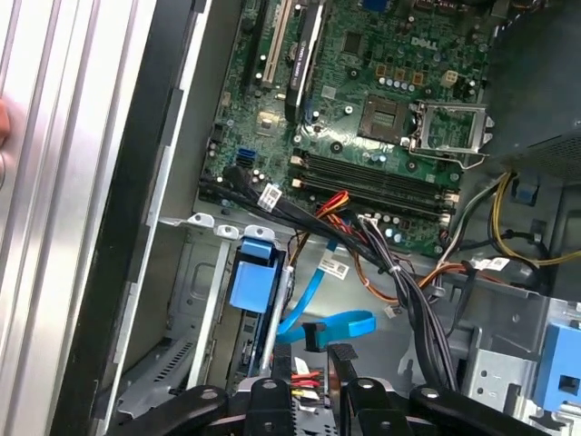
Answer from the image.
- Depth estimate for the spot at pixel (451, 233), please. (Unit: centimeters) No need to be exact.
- 35 cm
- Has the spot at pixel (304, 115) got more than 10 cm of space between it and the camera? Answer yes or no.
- yes
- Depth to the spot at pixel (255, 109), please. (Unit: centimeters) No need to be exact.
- 35 cm
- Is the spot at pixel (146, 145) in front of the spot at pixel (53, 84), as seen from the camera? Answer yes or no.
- yes
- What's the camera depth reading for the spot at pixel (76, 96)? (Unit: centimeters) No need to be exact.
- 37 cm
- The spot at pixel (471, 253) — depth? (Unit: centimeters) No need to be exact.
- 36 cm
